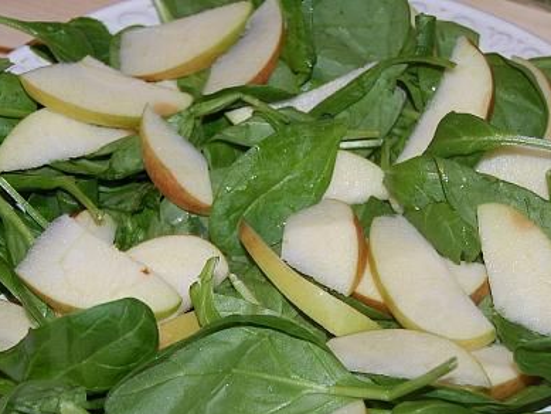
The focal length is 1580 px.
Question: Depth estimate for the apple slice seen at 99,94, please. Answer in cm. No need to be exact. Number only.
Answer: 57

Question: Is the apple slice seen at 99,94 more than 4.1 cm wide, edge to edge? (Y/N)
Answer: N

